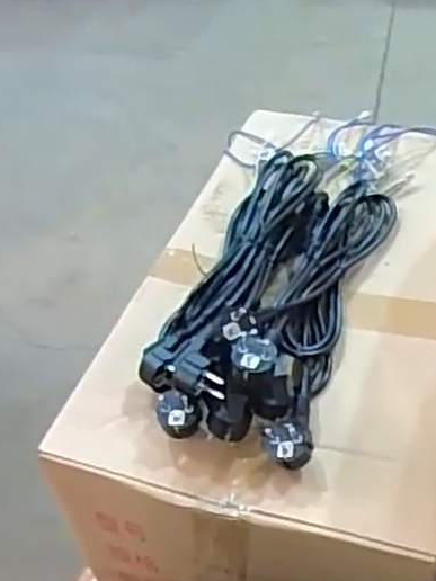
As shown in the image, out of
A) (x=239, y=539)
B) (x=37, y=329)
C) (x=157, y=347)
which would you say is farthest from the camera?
(x=37, y=329)

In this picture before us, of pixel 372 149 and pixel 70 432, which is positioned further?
pixel 372 149

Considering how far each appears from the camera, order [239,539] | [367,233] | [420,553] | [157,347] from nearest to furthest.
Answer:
[420,553] < [239,539] < [157,347] < [367,233]

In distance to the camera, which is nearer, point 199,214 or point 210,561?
point 210,561

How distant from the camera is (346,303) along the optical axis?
2.547 feet

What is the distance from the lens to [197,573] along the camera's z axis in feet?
2.319

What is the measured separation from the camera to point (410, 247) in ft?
2.660

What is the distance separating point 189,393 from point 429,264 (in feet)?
0.959

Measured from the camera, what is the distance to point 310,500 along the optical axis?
24.12 inches

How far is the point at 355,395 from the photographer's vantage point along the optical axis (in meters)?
0.694

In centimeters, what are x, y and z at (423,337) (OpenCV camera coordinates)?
(18.9, 4.3, 72.5)

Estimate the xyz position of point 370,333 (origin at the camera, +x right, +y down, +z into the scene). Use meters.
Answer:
(0.142, 0.040, 0.736)

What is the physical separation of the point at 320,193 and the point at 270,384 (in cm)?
27.4

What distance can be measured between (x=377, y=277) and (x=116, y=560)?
14.76 inches

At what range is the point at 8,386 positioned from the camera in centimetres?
208.5

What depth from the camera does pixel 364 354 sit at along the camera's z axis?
2.376ft

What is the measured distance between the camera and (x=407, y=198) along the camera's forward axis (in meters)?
0.864

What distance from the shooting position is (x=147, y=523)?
2.210 ft

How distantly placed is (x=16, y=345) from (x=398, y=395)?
1.611 metres

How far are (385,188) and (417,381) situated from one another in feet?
0.861

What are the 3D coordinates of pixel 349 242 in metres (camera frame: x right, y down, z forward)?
(0.135, -0.049, 0.811)

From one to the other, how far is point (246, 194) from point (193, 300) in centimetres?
18.6

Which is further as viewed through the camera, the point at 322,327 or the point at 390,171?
the point at 390,171
